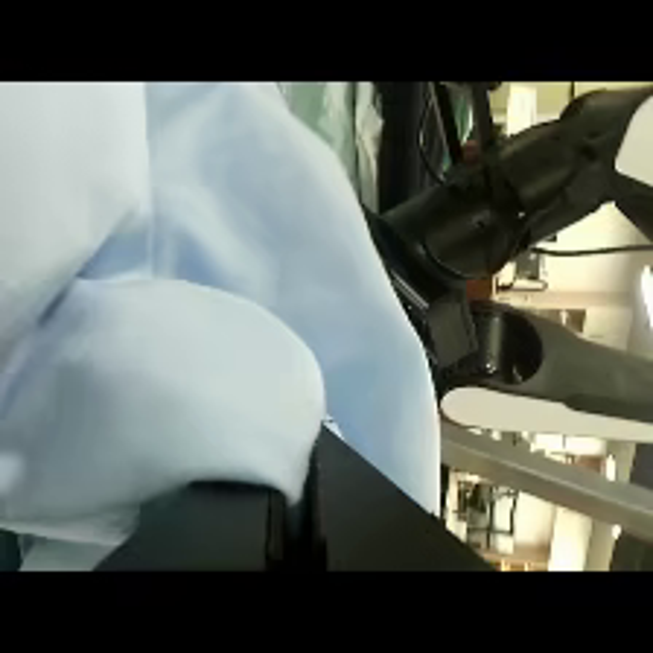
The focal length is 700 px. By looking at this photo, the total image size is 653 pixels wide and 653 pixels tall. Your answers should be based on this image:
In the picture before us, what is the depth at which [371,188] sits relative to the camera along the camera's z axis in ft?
2.268

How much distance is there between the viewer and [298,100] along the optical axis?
1.599 feet

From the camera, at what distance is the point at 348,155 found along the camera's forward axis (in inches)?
25.20

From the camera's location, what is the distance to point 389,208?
2.298ft

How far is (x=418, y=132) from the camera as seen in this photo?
662mm

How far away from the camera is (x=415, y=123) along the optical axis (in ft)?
2.146

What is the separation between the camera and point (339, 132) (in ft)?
1.984
